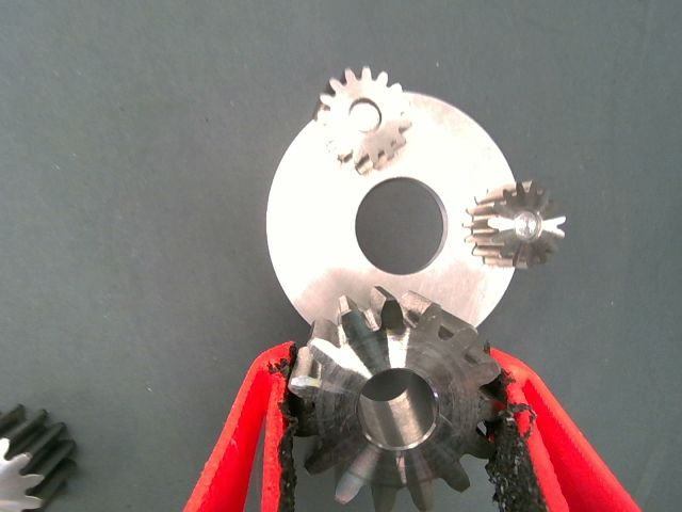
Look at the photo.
I want to know how far the spot at pixel 331,50 is from the camera. I need it in centimeters. Tell me briefly.
Answer: Roughly 21.2 cm from the viewpoint.
Distance of the spot at pixel 236,134 relative to the spot at pixel 331,50? I need it in centimeters. Tell me briefly.
Answer: 6.6 cm or so.
How far off is the spot at pixel 491,274 from whoever took this picture? I need it in centimeters. Tell me briefly.
Answer: It's roughly 23.3 cm from the lens.
Please compare the spot at pixel 493,362 and the spot at pixel 150,459 and say which is nearer to the camera. Tell me briefly.
Answer: The spot at pixel 493,362.
Camera distance of the spot at pixel 236,134? I need it in centimeters. Tell me briefly.
Answer: Maybe 20.7 cm.
Depth estimate for the spot at pixel 570,385, please. I need it in centimeters. Tell me briefly.
Answer: About 25.7 cm.
what is distance of the spot at pixel 464,170 to the camera
I need it in centimeters. Tell me briefly.
Answer: 22.8 cm, roughly.
how far is it the spot at pixel 493,362 to the spot at pixel 491,274
I need it in centimeters. Tell me briefly.
Answer: The distance is about 16.0 cm.
